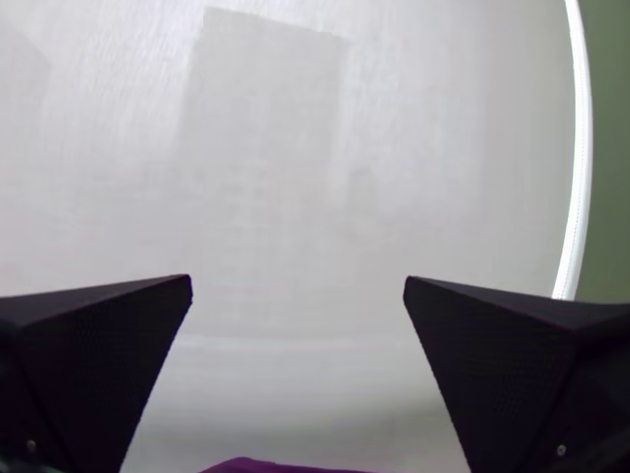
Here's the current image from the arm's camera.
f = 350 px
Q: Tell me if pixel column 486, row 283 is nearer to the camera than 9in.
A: No
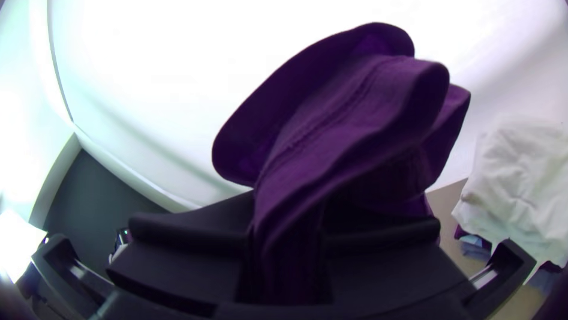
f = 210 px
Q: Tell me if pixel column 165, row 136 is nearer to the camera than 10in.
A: No
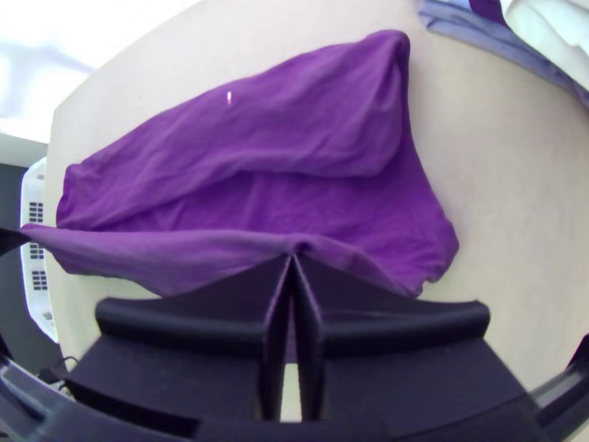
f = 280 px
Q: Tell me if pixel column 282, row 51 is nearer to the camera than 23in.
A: Yes
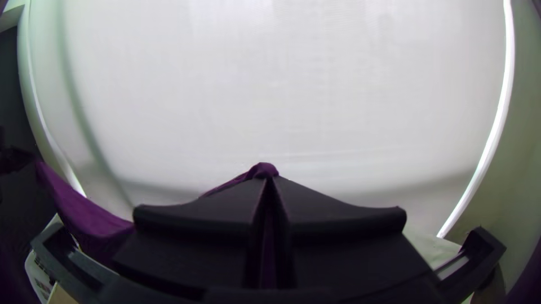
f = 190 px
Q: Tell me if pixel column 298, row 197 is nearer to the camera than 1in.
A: No
